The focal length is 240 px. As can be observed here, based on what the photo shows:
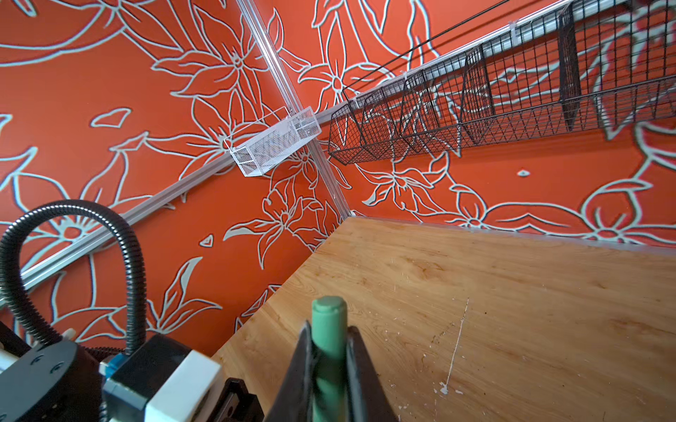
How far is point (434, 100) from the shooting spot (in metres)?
0.534

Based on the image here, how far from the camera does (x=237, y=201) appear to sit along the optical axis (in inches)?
30.10

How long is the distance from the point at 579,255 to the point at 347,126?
0.611 metres

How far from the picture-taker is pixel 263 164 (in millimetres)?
664

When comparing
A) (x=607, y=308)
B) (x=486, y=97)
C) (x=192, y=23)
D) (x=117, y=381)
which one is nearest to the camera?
(x=117, y=381)

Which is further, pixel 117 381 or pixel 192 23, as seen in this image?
pixel 192 23

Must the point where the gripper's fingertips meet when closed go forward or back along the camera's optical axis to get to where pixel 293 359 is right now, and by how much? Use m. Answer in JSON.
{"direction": "back", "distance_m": 0.022}

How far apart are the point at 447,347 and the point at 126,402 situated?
45.9 centimetres

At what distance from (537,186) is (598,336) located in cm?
26.6

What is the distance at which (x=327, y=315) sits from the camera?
77mm

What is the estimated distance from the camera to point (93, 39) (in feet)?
1.815

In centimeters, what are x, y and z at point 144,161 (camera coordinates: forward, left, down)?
(61.6, 48.4, -10.5)

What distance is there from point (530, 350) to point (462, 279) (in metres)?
0.164

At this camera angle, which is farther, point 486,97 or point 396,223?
point 396,223

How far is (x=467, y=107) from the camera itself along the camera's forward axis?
48.6cm

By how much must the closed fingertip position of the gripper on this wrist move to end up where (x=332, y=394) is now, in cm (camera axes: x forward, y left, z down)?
(-3.2, -0.2, -0.3)

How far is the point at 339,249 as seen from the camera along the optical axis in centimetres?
83.3

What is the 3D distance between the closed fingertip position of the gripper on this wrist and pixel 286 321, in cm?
63.5

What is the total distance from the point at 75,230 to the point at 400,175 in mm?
836

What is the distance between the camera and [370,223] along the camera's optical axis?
0.875m

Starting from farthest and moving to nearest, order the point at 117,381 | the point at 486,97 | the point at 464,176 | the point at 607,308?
the point at 464,176, the point at 486,97, the point at 607,308, the point at 117,381

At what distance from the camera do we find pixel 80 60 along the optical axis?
54.1 centimetres

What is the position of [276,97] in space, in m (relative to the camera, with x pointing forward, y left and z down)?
(0.841, 0.192, -0.357)

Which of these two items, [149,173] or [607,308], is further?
[149,173]

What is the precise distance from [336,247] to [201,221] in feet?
1.447

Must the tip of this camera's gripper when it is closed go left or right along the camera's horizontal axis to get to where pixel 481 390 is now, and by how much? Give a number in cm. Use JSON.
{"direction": "right", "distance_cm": 22.7}

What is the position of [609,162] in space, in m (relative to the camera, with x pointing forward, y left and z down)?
(0.402, -0.475, -0.066)
